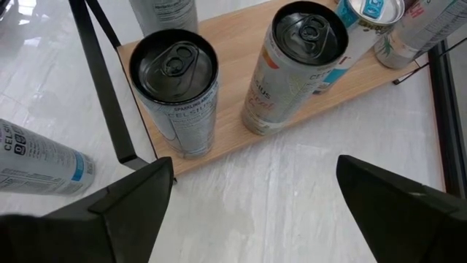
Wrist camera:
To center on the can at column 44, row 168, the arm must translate left.
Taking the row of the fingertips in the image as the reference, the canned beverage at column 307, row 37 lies above it.
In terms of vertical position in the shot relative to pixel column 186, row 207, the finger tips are further up.
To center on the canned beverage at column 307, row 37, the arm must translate right.
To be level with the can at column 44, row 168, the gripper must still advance 9.5 cm.
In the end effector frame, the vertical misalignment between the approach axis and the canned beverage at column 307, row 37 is 6.0 cm up.
